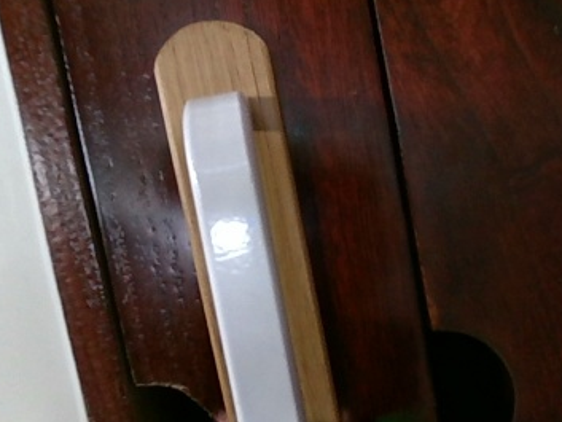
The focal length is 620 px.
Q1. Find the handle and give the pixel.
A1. [250, 378]

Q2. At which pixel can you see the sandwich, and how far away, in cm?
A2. I can't see the sandwich here.

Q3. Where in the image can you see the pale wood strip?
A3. [214, 48]

